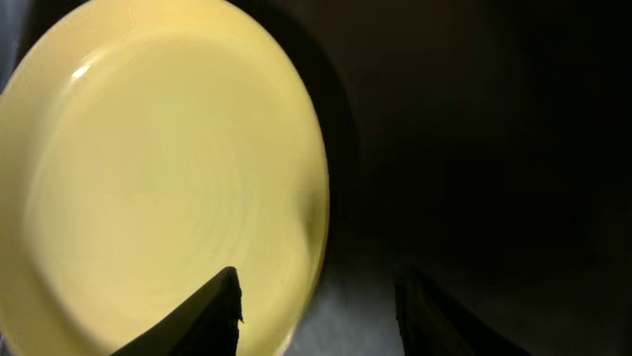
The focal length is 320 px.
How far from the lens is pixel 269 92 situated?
0.448 ft

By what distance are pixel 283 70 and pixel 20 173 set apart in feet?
0.51

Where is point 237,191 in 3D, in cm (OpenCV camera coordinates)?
(-3.3, 0.7, 14.0)

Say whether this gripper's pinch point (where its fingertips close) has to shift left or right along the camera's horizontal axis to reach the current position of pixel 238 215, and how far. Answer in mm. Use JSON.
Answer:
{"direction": "left", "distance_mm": 32}

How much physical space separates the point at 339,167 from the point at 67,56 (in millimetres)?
153

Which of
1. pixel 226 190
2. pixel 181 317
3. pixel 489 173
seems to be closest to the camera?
pixel 181 317

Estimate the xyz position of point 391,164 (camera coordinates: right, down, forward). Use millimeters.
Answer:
(31, -5, 126)

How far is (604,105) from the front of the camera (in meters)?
0.11

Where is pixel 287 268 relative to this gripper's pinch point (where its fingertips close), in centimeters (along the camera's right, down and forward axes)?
(-1.0, 0.3, 3.6)

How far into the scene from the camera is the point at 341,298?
0.13 metres

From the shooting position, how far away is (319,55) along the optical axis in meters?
0.14

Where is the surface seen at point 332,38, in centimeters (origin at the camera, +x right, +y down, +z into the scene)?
(0.8, -5.9, 13.6)

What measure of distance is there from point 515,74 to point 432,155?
41 mm

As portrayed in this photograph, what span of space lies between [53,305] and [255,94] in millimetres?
147

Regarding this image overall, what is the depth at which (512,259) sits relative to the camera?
0.11 meters

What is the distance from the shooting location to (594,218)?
107 mm

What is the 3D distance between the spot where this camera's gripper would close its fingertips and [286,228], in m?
0.04

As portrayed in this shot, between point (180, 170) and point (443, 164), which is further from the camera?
point (180, 170)

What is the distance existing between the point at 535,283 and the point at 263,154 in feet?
0.37

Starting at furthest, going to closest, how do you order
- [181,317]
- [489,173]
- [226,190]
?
1. [226,190]
2. [489,173]
3. [181,317]

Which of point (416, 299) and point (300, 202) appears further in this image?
point (300, 202)

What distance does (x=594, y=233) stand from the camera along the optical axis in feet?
0.35

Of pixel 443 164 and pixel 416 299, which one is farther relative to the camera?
pixel 443 164

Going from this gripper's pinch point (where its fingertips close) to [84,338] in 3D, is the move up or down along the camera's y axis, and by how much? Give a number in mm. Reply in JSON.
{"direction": "down", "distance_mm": 45}

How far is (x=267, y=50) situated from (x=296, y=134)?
1.45 inches

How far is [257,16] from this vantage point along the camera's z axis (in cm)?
14.7

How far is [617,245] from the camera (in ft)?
0.34
